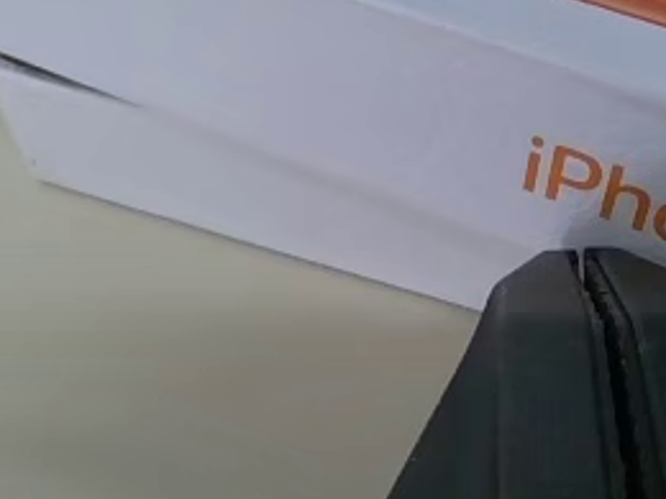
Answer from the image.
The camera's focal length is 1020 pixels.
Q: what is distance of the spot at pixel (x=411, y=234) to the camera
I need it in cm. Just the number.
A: 11.0
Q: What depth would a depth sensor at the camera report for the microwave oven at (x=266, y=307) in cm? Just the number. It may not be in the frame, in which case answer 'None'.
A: None
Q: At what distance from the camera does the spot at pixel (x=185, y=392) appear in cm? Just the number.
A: 11.7
